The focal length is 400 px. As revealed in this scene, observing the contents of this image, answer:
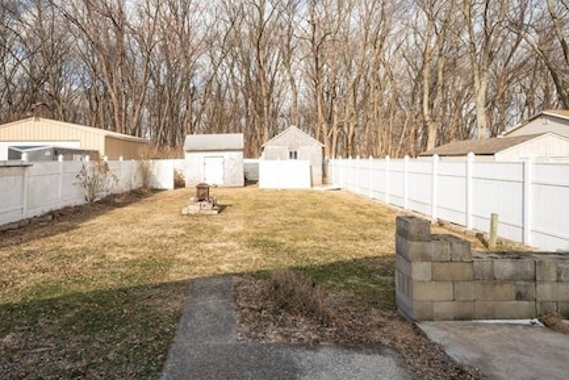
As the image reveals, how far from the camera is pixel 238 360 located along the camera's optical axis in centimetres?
317

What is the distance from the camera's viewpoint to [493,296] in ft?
13.5

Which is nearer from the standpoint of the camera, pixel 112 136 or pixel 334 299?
pixel 334 299

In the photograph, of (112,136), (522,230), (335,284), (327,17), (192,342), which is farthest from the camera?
(327,17)

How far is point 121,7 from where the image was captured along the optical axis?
27.5m

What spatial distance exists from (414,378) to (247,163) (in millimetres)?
26438

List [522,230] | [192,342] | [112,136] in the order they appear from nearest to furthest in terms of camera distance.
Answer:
[192,342], [522,230], [112,136]

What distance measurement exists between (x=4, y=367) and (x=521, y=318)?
456cm

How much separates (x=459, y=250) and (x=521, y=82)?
38.2 m

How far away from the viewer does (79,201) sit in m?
12.4

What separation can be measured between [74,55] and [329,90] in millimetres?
20444

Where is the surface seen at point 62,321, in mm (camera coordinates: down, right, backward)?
(1311, -2222, -3774)

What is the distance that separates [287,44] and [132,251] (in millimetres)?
28396

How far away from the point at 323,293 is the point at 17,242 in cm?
632

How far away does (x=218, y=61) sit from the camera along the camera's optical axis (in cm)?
3378

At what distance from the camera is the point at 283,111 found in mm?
37286

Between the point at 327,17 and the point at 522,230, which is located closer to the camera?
the point at 522,230

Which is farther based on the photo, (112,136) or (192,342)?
(112,136)

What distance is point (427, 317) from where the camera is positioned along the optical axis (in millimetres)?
4079

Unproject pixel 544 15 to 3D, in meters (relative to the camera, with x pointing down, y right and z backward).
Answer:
(-10.61, 15.53, -25.52)

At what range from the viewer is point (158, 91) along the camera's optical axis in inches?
1268

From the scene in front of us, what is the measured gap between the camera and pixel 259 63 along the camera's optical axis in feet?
102

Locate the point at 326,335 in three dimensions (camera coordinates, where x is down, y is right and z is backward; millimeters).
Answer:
(1326, 365, -3740)
